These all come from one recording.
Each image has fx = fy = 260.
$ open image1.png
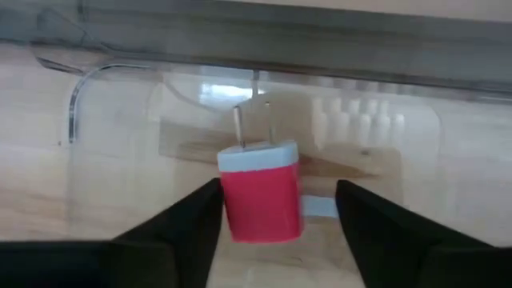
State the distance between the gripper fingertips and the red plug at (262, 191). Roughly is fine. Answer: About 18 mm.
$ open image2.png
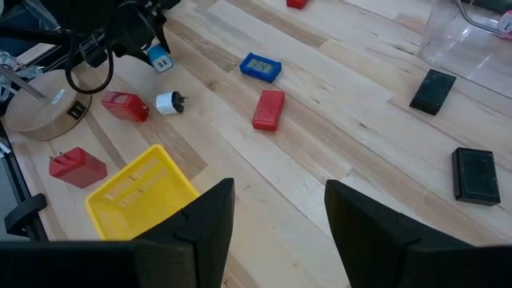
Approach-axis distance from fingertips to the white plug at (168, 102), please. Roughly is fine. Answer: 311 mm or so.
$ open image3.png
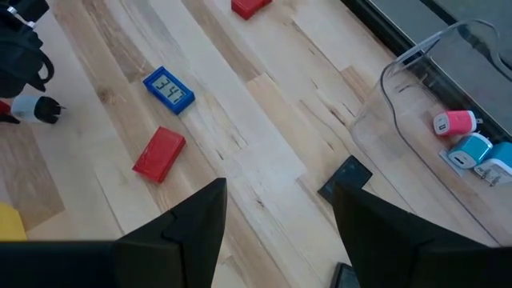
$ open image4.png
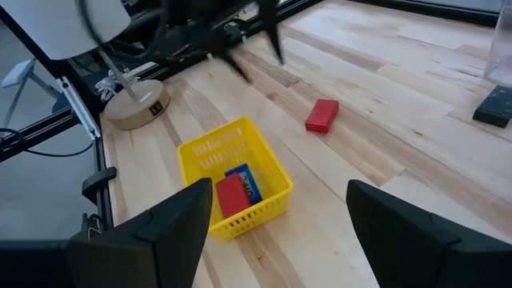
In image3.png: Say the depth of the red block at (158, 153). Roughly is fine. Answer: About 308 mm.
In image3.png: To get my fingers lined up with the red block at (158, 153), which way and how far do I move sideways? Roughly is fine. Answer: My estimate is 126 mm left.
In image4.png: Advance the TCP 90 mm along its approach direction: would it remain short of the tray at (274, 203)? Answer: yes
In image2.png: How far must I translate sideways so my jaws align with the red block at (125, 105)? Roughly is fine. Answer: 213 mm left, approximately.
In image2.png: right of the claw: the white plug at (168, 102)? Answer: no
